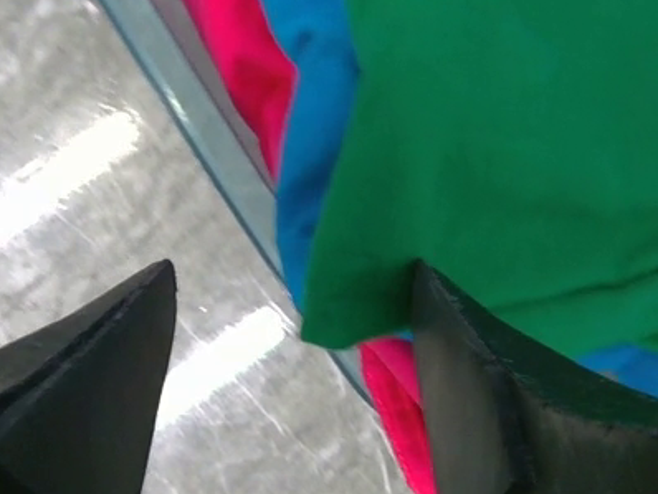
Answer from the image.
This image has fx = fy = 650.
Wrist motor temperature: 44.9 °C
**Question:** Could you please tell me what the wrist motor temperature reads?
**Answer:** The wrist motor temperature reads 44.9 °C.

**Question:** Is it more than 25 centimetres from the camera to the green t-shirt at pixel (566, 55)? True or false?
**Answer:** false

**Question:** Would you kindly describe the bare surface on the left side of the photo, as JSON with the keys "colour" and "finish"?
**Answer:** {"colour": "mottled grey", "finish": "shiny, with bright reflections"}

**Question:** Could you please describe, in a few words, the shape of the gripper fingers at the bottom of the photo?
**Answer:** Tapered, with rounded tips

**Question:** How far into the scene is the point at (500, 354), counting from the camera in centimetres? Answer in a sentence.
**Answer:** As far as I can tell, the point at (500, 354) is 9.4 centimetres from the camera.

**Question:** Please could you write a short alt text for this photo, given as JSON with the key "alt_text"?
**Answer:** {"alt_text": "Two dark gripper fingers close to layered pieces of brightly coloured fabric beside a shiny surface"}

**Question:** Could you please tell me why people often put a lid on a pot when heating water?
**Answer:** A lid keeps heat in, so the water boils sooner.

